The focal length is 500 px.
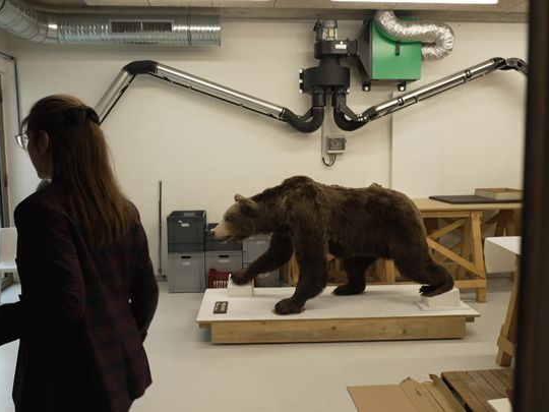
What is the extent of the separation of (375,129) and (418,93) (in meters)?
0.66

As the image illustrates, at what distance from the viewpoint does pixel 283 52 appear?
596 cm

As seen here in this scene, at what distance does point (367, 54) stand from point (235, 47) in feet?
5.06

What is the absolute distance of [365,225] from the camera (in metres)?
4.05

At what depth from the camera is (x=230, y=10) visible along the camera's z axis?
5617 mm

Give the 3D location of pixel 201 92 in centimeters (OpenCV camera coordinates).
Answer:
(-84, -132, 577)

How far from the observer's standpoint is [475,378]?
287 centimetres

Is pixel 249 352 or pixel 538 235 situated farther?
pixel 249 352

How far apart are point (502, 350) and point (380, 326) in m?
0.90

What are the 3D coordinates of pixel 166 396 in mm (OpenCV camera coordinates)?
(-706, 1239, 3241)

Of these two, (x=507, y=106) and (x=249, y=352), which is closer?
(x=249, y=352)

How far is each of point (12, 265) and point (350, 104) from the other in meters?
4.05

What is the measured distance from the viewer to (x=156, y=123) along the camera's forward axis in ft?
19.4

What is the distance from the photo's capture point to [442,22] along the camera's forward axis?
231 inches

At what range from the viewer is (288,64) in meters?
5.97

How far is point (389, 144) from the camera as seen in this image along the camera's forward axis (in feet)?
20.3

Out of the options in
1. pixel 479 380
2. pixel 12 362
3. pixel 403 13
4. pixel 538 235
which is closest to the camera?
pixel 538 235

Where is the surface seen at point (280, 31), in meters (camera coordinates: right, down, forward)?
(0.07, -2.07, 5.92)

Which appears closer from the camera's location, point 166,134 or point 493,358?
point 493,358

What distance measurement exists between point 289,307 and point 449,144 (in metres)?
3.37

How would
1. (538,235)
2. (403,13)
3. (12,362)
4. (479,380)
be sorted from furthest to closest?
(403,13)
(12,362)
(479,380)
(538,235)

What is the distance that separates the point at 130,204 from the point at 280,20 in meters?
4.84

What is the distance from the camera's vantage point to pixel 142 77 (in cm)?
584
